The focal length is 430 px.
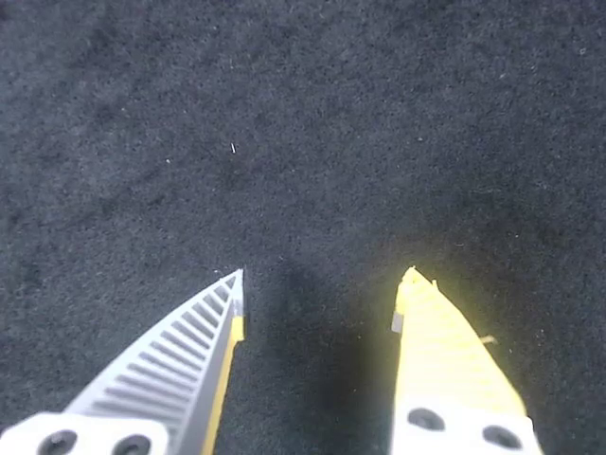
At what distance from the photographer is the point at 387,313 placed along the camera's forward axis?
0.502ft

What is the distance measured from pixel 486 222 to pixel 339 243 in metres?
0.054

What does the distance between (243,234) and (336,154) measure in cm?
4.2

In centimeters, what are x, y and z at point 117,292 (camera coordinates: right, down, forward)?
(-5.8, 2.4, 14.4)

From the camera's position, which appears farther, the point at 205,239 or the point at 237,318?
the point at 205,239

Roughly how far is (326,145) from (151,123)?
0.058m

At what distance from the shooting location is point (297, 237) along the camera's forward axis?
0.148 m

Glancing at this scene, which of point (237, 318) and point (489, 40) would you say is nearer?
point (237, 318)

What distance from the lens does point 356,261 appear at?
151 mm

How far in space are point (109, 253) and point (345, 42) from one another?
0.105 metres

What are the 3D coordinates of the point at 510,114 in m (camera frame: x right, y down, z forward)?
(0.077, -0.038, 0.153)

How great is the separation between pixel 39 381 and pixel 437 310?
0.423ft

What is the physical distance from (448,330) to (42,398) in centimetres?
13.1

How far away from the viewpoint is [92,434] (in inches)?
2.70

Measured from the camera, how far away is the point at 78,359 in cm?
14.4

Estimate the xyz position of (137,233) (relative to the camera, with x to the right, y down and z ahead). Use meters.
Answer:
(-0.051, 0.004, 0.143)

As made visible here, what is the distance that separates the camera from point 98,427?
2.76 inches

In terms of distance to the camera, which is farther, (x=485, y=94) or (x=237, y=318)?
(x=485, y=94)

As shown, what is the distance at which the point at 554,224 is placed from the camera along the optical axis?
15.8 centimetres

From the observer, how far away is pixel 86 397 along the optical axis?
80 mm

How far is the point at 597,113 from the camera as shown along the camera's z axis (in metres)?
0.157

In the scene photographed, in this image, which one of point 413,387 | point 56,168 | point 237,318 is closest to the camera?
point 413,387

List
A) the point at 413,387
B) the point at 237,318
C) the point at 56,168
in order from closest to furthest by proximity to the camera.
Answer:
the point at 413,387 → the point at 237,318 → the point at 56,168
